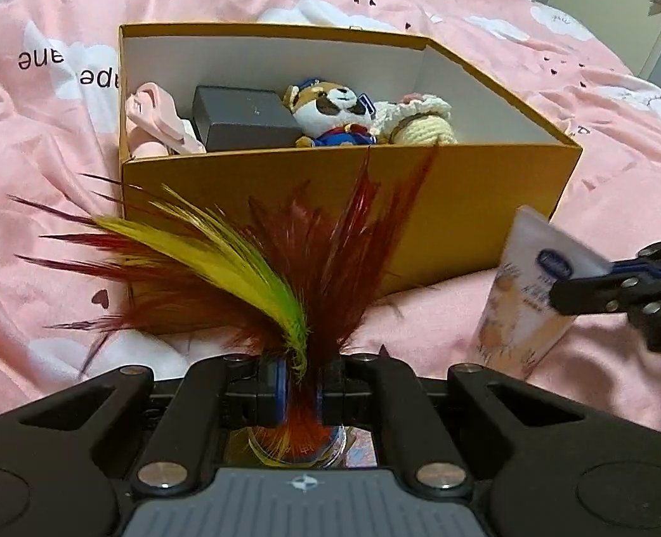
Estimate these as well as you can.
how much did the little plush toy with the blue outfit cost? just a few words can't tell from the photo
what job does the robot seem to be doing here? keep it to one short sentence it seems to be putting small items away into an open box.
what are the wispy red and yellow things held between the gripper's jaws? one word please feathers
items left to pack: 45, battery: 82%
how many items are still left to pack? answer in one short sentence there are 45 items left to pack.
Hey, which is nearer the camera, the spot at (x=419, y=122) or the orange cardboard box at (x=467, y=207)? orange cardboard box
